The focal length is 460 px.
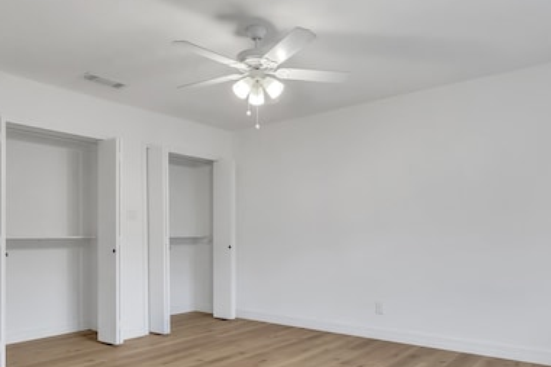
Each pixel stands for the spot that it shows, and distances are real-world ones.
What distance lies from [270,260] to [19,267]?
2.79m

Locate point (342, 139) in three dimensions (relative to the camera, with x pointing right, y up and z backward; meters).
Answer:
(0.74, 0.46, -5.16)

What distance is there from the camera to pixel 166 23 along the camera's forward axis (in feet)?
10.3

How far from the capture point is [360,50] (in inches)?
143

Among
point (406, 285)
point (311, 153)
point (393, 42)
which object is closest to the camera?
point (393, 42)

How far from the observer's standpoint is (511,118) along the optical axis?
13.6 feet

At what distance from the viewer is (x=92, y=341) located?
4.45 metres

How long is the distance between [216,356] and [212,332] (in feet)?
3.24

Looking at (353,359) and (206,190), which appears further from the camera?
(206,190)

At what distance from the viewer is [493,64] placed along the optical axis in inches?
157

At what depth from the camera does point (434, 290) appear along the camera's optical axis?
4380 millimetres

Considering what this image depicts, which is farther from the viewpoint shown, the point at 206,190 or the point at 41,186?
the point at 206,190

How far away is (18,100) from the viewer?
13.4 ft

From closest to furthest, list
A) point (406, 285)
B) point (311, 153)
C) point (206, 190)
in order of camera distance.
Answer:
point (406, 285)
point (311, 153)
point (206, 190)

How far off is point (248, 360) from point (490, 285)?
2.26 m

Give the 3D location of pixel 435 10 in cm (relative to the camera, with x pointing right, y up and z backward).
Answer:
(101, 108, -306)

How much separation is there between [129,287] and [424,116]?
3.50 meters

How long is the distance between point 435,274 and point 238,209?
8.69ft

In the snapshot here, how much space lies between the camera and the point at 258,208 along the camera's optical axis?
5.81 m

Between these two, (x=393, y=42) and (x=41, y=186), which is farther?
(x=41, y=186)

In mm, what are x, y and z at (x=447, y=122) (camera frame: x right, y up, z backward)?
(1625, 557, -4477)

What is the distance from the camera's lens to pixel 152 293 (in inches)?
193

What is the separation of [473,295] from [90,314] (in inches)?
160
